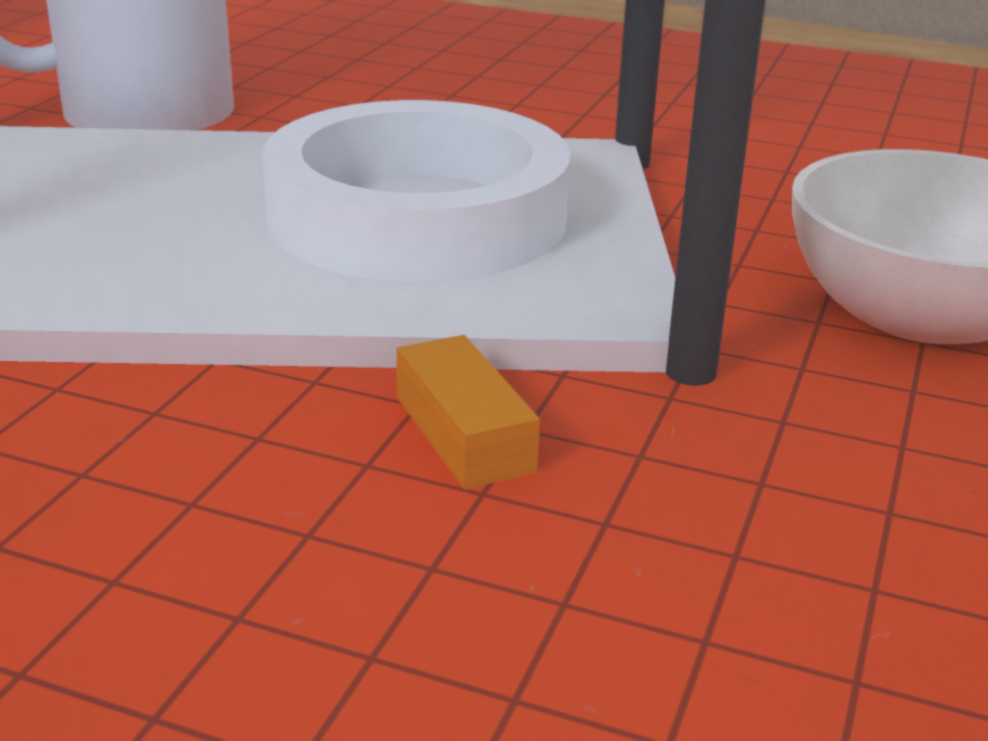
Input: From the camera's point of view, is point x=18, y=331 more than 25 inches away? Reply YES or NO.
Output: NO
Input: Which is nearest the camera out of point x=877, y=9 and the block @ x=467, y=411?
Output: The block @ x=467, y=411 sits closer.
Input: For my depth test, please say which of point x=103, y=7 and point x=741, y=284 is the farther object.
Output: The more distant is point x=103, y=7.
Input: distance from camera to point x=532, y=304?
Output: Somewhere near 15.0 inches.
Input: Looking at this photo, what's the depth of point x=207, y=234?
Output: Maybe 16.5 inches.
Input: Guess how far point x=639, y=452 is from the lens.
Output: 13.1 inches, roughly.
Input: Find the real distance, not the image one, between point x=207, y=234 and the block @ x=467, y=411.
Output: 5.7 inches
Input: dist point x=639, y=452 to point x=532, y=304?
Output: Roughly 2.7 inches.
